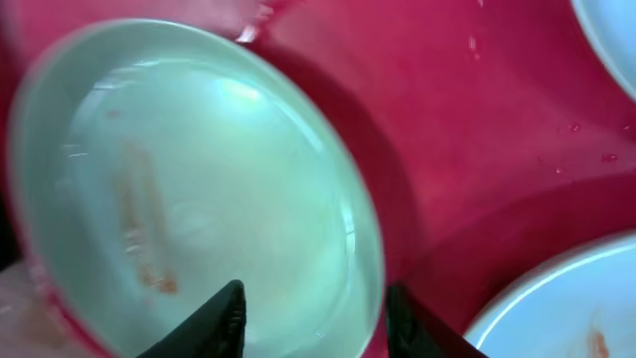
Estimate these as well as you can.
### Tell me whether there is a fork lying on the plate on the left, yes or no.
No, there is no fork on that plate.

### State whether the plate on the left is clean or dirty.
Dirty, with brownish-orange smears

### the round pale-blue shallow plate @ (200, 179) further than 300 mm from cam
Answer yes or no.
No

### the point at (558, 181) further than 40 mm from cam
Answer yes or no.
Yes

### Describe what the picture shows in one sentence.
A close view of pale plates with brownish-orange smears on a wet red surface, with the dark tips of a gripper at the bottom edge.

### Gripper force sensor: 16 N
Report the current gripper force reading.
16 N

